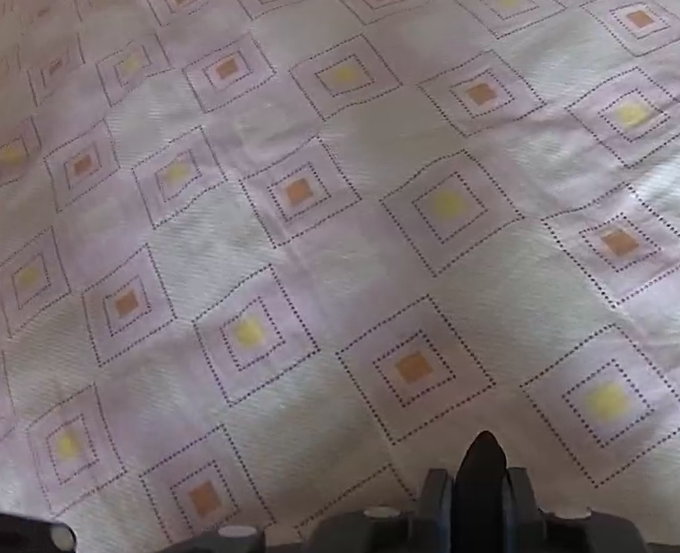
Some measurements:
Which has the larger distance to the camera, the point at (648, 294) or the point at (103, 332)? The point at (103, 332).
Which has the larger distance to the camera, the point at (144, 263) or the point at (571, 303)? The point at (144, 263).
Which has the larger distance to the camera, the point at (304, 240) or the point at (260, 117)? The point at (260, 117).
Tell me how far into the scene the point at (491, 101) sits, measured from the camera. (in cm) 27 cm.
